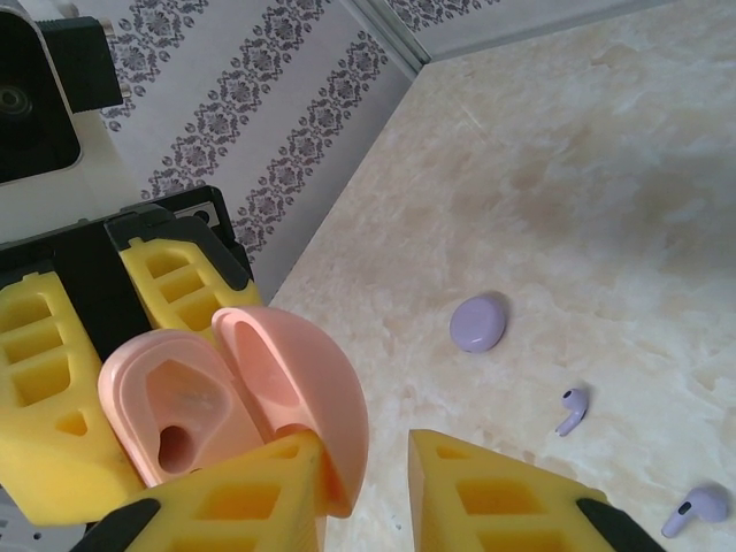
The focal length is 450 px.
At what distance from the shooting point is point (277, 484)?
0.229 ft

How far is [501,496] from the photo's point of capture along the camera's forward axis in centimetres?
7.1

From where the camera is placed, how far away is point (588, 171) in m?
0.393

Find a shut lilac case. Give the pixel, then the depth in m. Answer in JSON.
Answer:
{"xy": [480, 322], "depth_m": 0.374}

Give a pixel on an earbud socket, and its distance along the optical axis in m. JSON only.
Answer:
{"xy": [173, 443], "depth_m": 0.087}

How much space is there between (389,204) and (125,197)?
472 millimetres

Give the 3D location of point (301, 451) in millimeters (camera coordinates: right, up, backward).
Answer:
(-12, -30, -79)

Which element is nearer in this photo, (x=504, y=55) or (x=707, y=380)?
(x=707, y=380)

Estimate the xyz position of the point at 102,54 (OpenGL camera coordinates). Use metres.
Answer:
(-0.075, 0.064, -0.126)

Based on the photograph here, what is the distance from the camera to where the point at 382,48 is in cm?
78.0

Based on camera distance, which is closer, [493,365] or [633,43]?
[493,365]

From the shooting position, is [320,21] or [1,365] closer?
[1,365]

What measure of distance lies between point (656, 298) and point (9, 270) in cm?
34.0

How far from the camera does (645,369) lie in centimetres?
28.2

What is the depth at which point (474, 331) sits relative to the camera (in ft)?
1.228

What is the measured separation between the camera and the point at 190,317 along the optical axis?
0.111 m

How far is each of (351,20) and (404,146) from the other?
26.3cm

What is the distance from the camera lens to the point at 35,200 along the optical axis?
133 millimetres

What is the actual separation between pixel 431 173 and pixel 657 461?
0.407m
